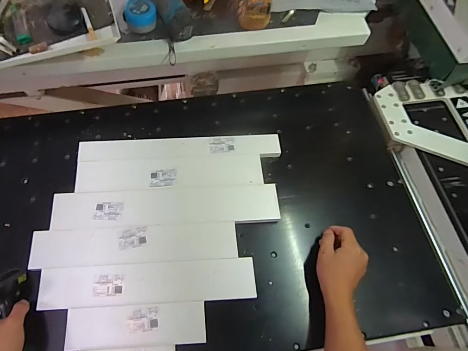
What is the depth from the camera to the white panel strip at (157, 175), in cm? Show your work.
Edges: (76, 177), (261, 168)
True size parallel to the image plane: about 40.5 cm
Size in pixels = sqrt((261 - 76)^2 + (177 - 168)^2) = 185 px
Focal length: about 300 px
Depth = focal length * true size / size in pixels = 300 * 40.5 / 185 = 65.7 cm
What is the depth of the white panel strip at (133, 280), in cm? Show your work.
Edges: (38, 290), (255, 277)
True size parallel to the image plane: about 40.8 cm
Size in pixels = sqrt((255 - 38)^2 + (290 - 277)^2) = 217 px
Depth = focal length * true size / size in pixels = 300 * 40.8 / 217 = 56.4 cm
